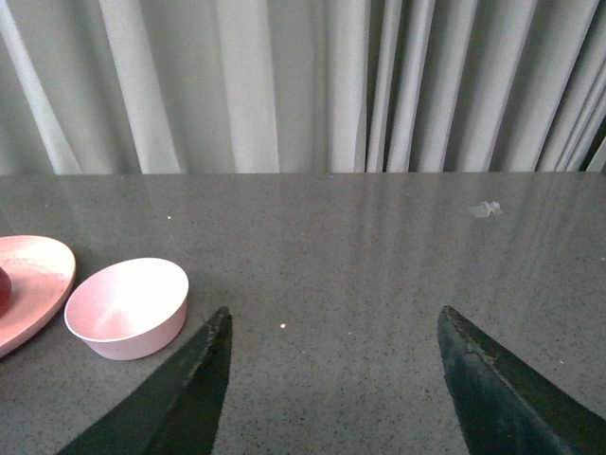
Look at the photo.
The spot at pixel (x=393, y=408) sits 326 mm from the camera.
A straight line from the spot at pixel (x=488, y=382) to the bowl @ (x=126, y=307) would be 425 mm long.
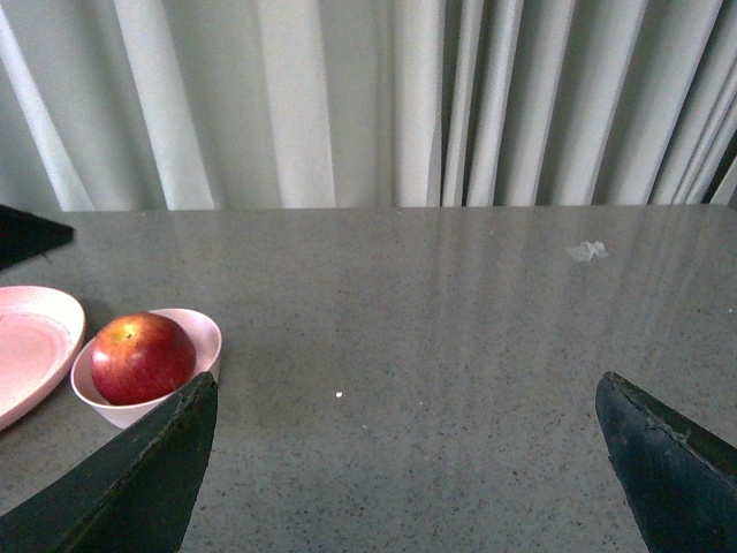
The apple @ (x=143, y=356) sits 348 mm from the camera.
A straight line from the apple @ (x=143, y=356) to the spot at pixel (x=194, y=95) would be 443 mm long.
